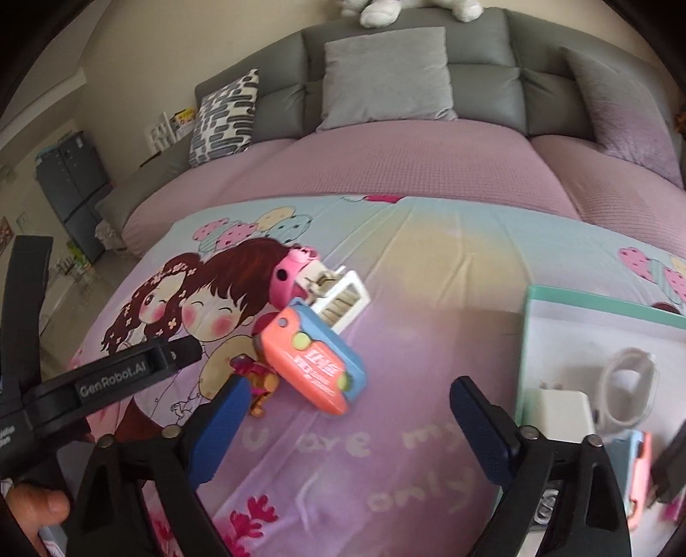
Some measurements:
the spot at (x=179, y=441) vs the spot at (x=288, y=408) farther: the spot at (x=288, y=408)
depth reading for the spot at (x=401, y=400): 6.1 inches
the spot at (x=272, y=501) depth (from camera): 5.0 inches
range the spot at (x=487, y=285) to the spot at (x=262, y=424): 7.8 inches
